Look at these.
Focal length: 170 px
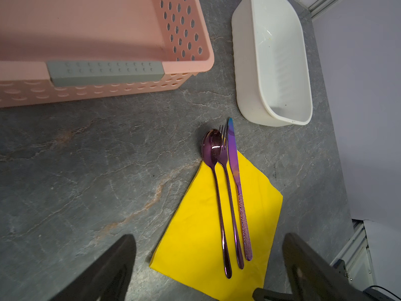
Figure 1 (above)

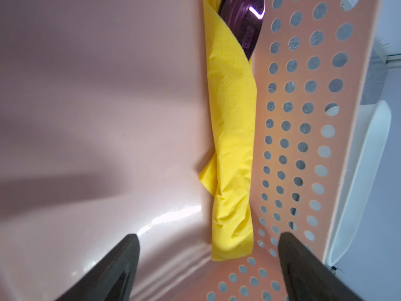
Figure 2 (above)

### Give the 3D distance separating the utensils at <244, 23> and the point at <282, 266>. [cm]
14.2 centimetres.

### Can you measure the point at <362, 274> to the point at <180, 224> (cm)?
84.2 centimetres.

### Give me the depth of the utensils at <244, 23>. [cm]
11.3 centimetres.

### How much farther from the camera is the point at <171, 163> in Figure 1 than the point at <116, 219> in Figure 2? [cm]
12.2 centimetres.

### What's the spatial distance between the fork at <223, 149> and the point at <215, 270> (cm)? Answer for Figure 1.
16.9 centimetres.

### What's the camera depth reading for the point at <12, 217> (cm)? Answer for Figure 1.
15.3 centimetres.

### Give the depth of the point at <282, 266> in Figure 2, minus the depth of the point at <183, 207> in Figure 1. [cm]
-14.1 centimetres.

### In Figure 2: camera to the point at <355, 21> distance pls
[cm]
9.2 centimetres.

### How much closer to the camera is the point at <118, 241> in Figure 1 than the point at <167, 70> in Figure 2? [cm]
2.3 centimetres.

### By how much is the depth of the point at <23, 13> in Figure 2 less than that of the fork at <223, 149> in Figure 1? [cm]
20.6 centimetres.

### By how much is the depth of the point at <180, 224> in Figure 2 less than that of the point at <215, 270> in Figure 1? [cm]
10.0 centimetres.

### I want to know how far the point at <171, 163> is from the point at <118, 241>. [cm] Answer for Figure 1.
15.1 centimetres.

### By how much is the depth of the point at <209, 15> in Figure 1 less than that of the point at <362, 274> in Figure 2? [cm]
29.6 centimetres.

